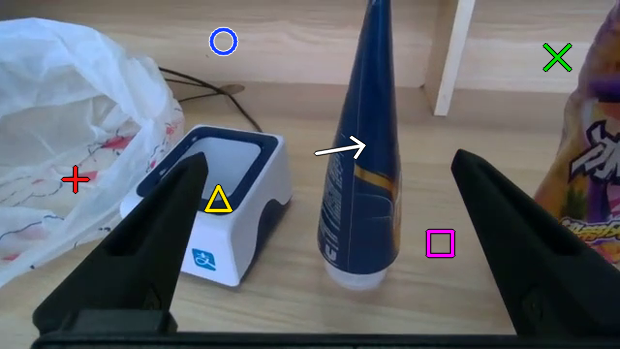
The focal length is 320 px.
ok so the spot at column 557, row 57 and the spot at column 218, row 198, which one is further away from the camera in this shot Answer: spot at column 557, row 57
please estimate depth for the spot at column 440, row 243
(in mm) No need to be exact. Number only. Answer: 264
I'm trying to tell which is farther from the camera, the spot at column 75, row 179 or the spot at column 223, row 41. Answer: spot at column 223, row 41
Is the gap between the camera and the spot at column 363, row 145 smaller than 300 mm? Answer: Yes
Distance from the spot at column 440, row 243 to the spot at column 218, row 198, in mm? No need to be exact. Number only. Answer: 183
